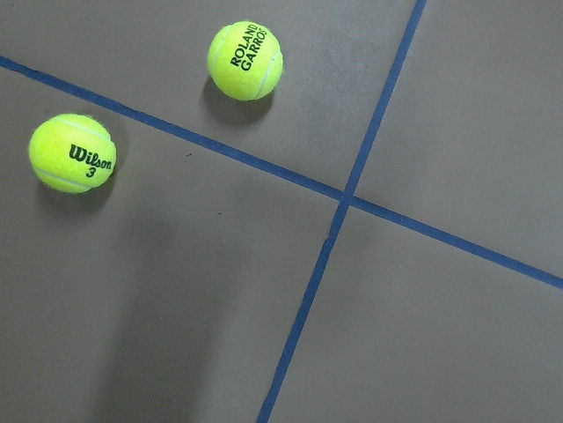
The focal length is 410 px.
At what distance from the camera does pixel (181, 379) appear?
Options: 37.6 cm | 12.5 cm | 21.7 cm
37.6 cm

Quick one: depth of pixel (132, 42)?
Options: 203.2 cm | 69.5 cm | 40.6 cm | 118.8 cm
40.6 cm

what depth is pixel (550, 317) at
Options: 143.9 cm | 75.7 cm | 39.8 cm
39.8 cm

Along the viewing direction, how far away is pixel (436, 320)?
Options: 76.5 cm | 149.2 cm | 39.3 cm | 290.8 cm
39.3 cm

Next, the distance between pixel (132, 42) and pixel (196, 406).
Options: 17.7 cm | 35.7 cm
35.7 cm

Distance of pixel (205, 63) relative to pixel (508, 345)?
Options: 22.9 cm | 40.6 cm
40.6 cm

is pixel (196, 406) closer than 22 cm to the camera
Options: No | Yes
No

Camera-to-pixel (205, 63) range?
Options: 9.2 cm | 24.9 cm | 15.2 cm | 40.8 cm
40.8 cm

